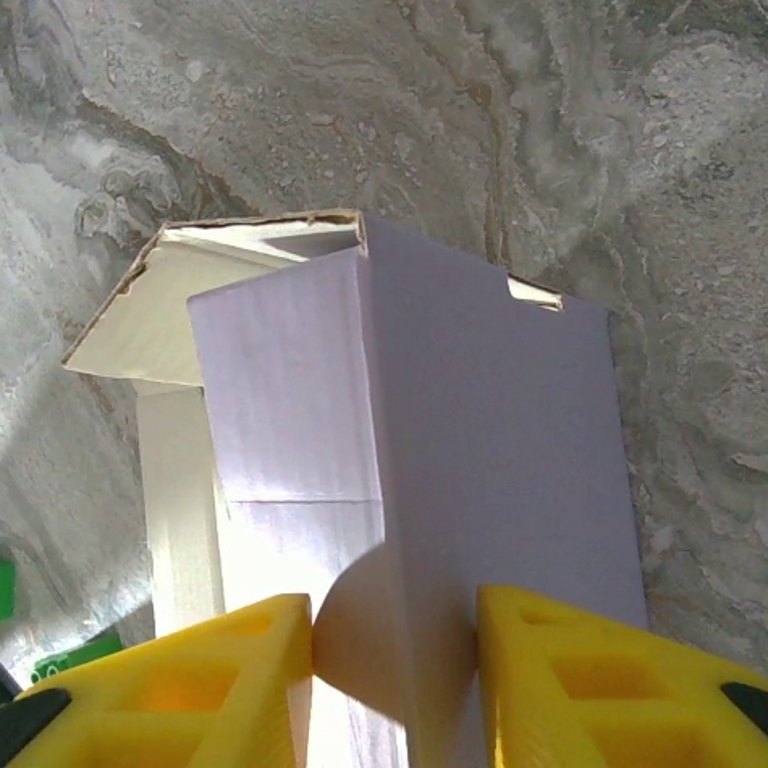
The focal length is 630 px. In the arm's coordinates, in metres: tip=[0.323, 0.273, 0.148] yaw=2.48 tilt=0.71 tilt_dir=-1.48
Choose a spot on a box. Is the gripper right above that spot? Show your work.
Box: at (413, 448)
Spot straight below the gripper: (395, 619)
Offset right in the picture ~ 0.005 m
Offset up in the picture ~ 0.026 m
Picture right, in the arm's axes = (cos(yaw), sin(yaw)) = (cos(2.48), sin(2.48)) = (-0.789, 0.614)
Picture up, in the arm's axes = (-sin(yaw), cos(yaw)) = (-0.614, -0.789)
Move = offset right * picture right + offset up * picture up = 0.005 * (-0.789, 0.614) + 0.026 * (-0.614, -0.789) = (-0.020, -0.017) m
New position = tip + move = (0.323, 0.273) + (-0.020, -0.017) = (0.303, 0.256) m
Length of the move = sqrt((-0.020)**2 + (-0.017)**2) = 0.026 m
Lined up (within 0.02 m)? 0.026 >= 0.02, so no
